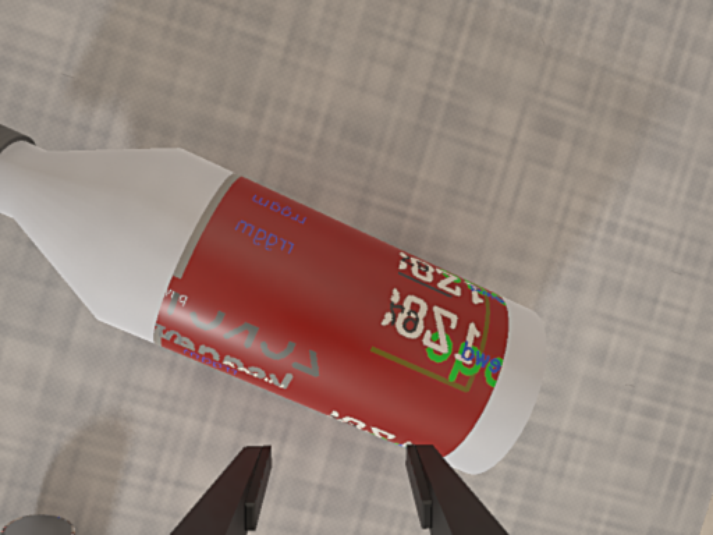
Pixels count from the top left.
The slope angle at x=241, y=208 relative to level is 43°.
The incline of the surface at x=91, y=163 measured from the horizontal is 50°.
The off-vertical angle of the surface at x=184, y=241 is 78°.
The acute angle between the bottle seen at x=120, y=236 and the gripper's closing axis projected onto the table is 24°.
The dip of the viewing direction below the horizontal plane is 83°.
